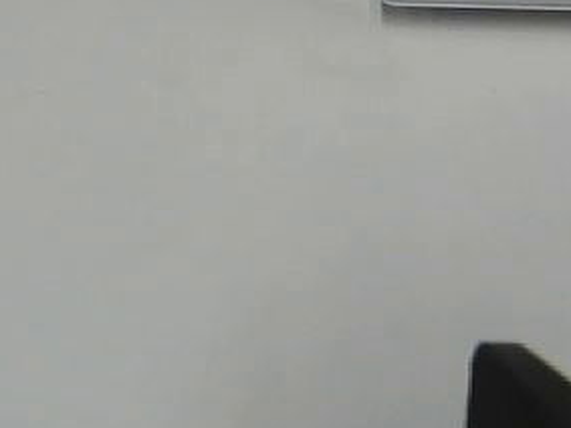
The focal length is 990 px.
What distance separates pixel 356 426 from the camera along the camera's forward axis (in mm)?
397

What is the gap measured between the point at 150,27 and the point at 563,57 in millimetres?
220

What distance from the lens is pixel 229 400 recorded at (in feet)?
1.326

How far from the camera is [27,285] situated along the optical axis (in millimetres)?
439

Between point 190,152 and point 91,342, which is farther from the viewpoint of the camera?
point 190,152

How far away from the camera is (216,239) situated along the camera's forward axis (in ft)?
1.491

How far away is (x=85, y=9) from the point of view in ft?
1.827

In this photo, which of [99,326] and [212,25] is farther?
[212,25]

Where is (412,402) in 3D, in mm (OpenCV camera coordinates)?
(50, 75, 403)

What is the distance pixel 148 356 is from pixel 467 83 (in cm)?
21.9

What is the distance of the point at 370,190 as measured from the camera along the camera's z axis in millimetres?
472

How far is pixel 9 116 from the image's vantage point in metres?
0.505

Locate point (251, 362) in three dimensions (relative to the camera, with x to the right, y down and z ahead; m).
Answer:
(-0.014, 0.062, 0.415)

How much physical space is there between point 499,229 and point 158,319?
15.8 cm

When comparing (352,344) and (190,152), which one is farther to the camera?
(190,152)

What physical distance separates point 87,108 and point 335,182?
137mm

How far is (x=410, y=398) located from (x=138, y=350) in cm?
11.4

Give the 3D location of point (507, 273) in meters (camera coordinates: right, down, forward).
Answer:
(0.096, 0.026, 0.442)

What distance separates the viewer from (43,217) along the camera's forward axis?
0.464 m

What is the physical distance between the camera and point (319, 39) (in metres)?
0.538
